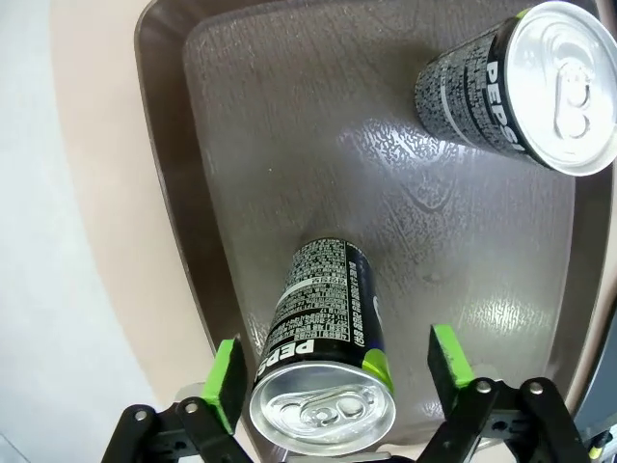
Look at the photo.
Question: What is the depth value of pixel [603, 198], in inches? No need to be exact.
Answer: Somewhere near 7 inches.

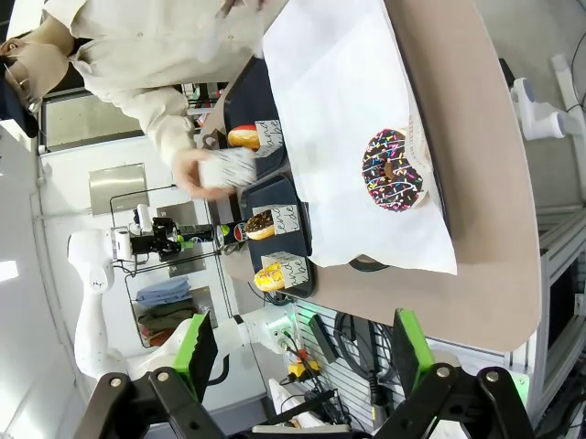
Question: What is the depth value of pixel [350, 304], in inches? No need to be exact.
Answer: Somewhere near 22 inches.

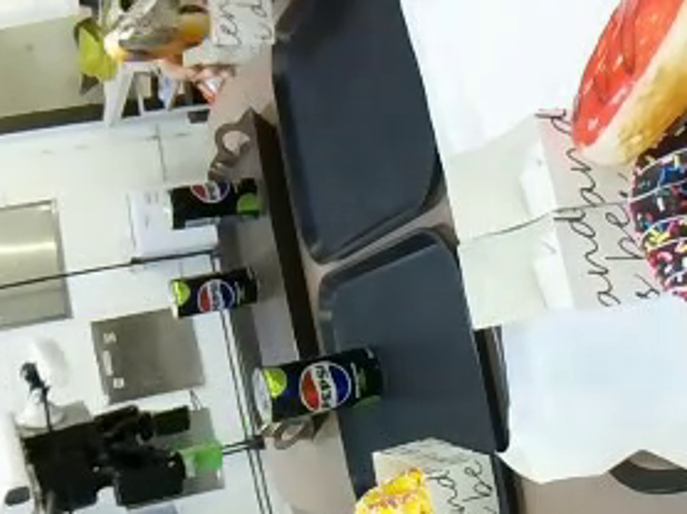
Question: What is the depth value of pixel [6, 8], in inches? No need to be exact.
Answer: Somewhere near 84 inches.

